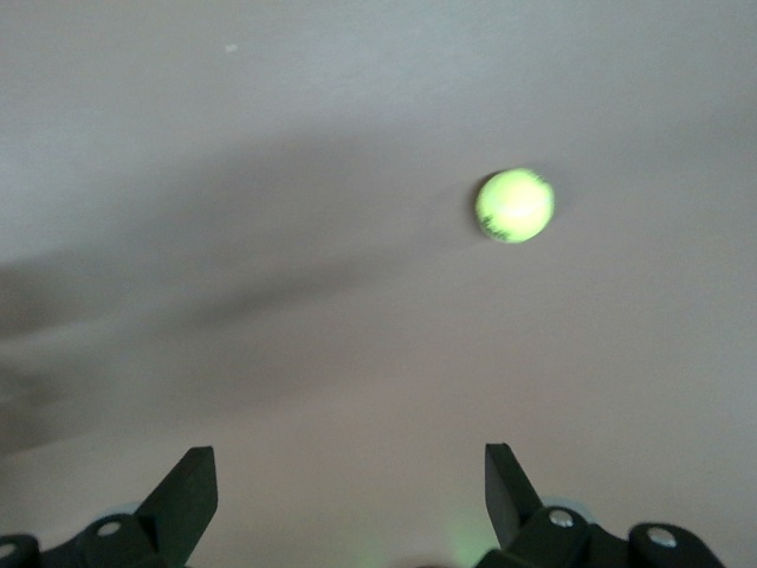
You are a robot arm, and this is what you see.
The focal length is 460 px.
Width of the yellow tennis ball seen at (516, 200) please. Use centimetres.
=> 7.0
